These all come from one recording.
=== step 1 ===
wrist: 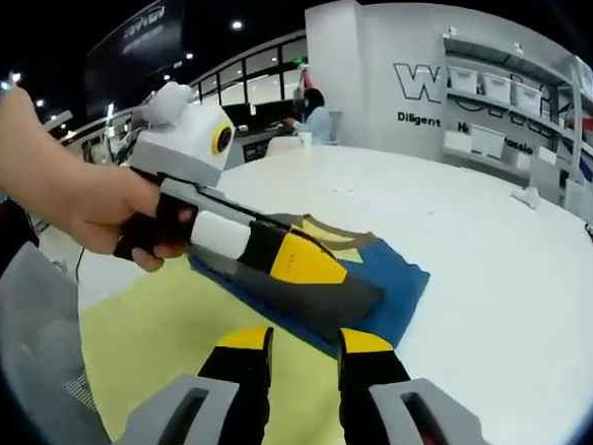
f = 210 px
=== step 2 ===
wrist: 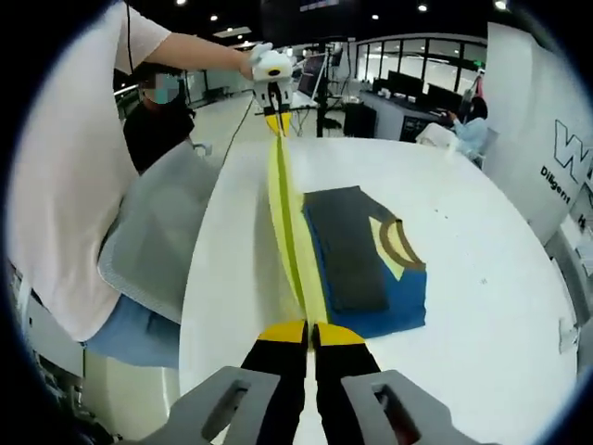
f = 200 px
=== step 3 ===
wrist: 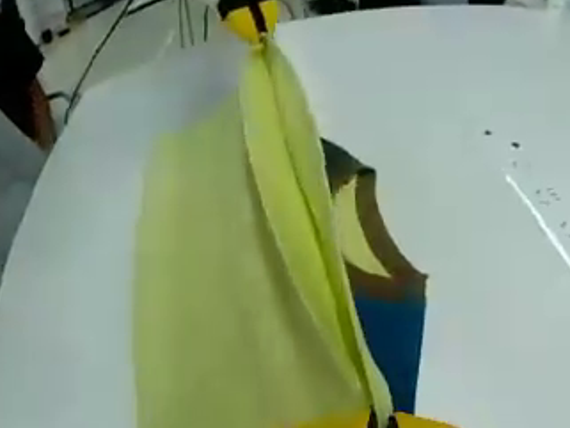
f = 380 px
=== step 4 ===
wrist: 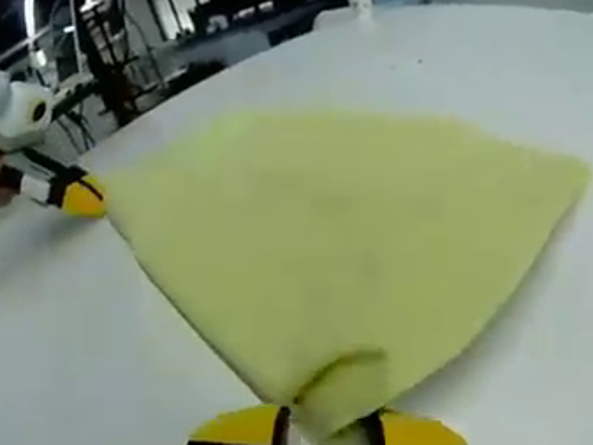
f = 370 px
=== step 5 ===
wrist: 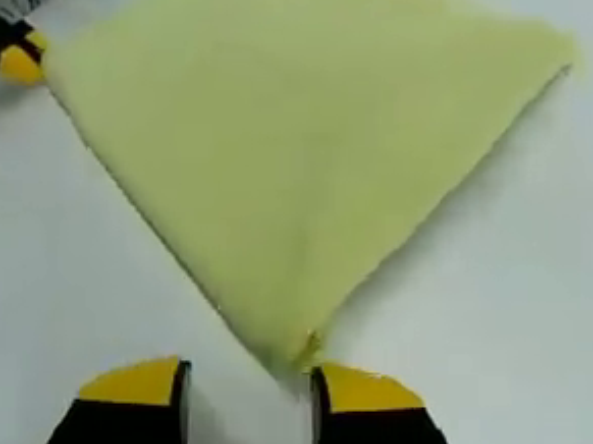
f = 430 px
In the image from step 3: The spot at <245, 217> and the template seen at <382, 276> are twelve centimetres apart.
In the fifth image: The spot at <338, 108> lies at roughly twenty centimetres from the camera.
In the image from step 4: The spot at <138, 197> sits thirty-three centimetres from the camera.
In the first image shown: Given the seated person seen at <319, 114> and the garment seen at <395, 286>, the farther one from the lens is the seated person.
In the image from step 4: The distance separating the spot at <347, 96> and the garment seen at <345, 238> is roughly twenty-five centimetres.
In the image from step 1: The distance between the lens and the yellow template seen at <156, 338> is eighteen centimetres.
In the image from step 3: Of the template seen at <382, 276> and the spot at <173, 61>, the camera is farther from the spot at <173, 61>.
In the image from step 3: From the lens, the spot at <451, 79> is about forty-four centimetres away.
